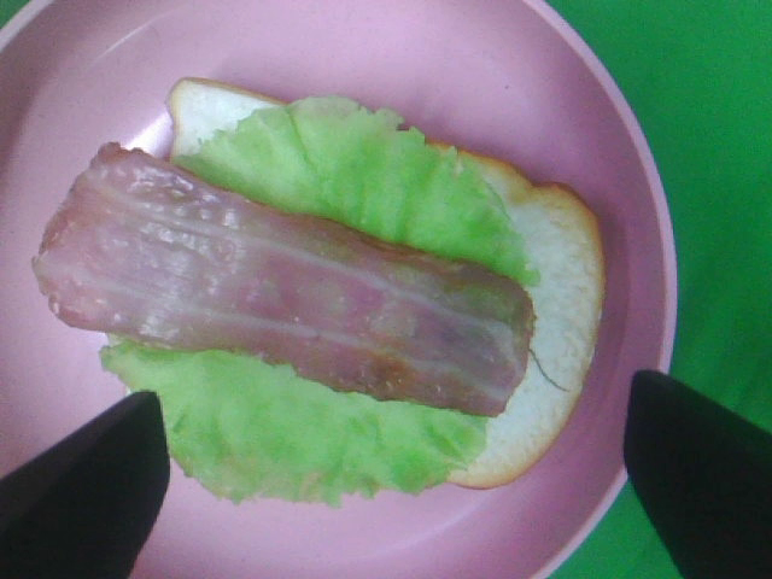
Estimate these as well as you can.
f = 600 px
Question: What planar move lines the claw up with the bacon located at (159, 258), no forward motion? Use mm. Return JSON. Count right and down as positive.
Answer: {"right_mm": -58, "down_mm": -18}

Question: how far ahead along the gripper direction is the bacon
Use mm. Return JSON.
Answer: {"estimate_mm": 47}

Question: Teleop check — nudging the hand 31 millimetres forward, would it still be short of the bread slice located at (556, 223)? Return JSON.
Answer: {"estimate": true}

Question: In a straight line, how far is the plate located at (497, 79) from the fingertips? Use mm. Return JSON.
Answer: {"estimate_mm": 110}

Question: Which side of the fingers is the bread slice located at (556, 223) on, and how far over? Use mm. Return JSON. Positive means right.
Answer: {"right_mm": 51}

